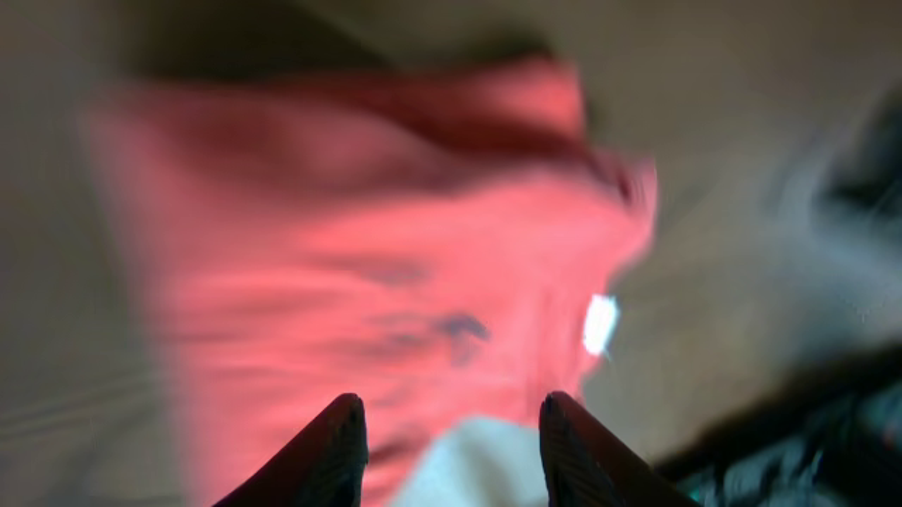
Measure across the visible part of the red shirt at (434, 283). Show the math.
Actual span ≈ 25.3 cm
Edge pixels: (145, 306), (620, 269)
Apparent span = √((620 - 145)² + (306 - 269)²) = 476 px
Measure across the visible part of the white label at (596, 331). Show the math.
Actual span ≈ 3.9 cm
Edge pixels: (589, 354), (609, 295)
Apparent span = √((609 - 589)² + (354 - 295)²) = 62 px
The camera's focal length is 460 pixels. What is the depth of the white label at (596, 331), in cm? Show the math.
Distance from the camera = focal length · actual span / apparent span = 460 · 3.9 / 62 = 28.9 cm
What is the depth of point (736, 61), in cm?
25.9
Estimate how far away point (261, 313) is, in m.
0.227
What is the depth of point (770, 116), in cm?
27.5
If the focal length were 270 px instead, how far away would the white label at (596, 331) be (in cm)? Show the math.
Distance from the camera = focal length · actual span / apparent span = 270 · 3.9 / 62 = 17.0 cm
